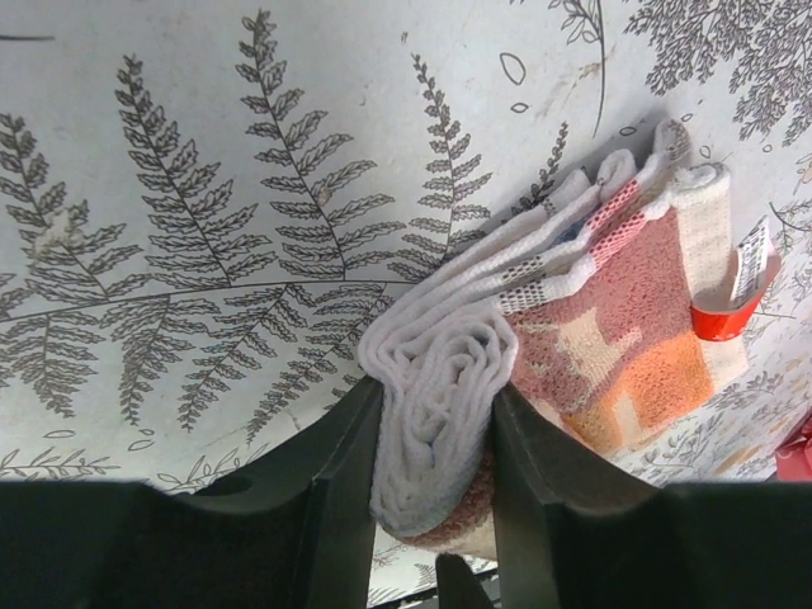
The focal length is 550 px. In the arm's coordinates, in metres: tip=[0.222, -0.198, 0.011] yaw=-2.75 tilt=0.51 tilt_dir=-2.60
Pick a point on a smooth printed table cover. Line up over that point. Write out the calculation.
Smooth printed table cover: pixel (159, 126)
Spot straight below the gripper: (418, 356)
Offset right in the image ≈ -0.043 m
Offset up in the image ≈ 0.079 m
Image right, in the arm's axes = (cos(yaw), sin(yaw)) = (cos(-2.75), sin(-2.75)) = (-0.924, -0.382)
Image up, in the arm's axes = (-sin(yaw), cos(yaw)) = (0.382, -0.924)
Move = offset right × image right + offset up × image up = -0.043 × (-0.924, -0.382) + 0.079 × (0.382, -0.924) = (0.070, -0.057) m
Target = tip + move = (0.222, -0.198) + (0.070, -0.057) = (0.292, -0.255) m
Length of the move = √(0.070² + (-0.057)²) = 0.090 m
Lined up already (within 0.02 m)? 0.090 ≥ 0.02, so no
